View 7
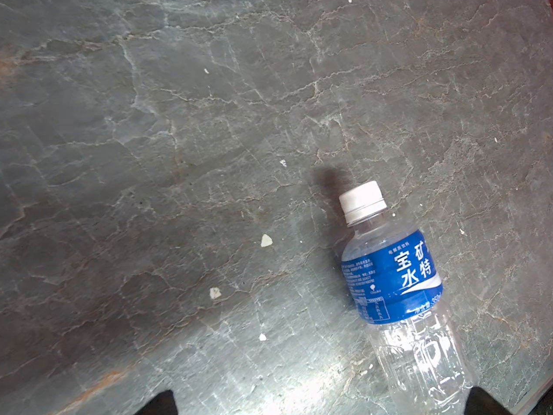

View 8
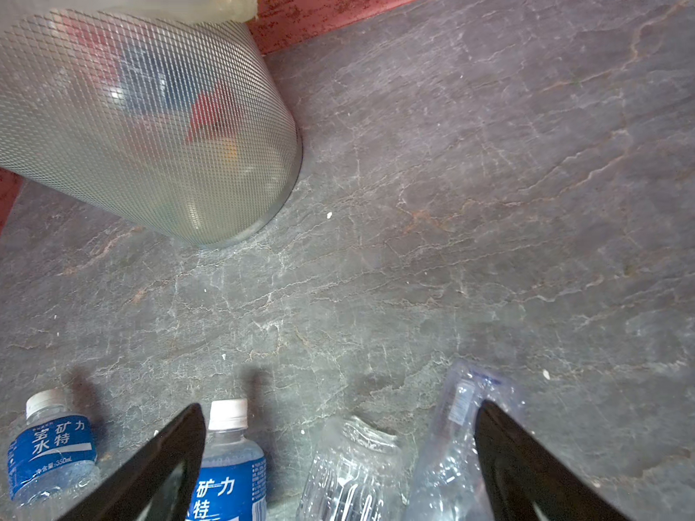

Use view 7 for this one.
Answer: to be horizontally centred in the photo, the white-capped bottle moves left.
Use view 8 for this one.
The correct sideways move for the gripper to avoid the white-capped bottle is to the right.
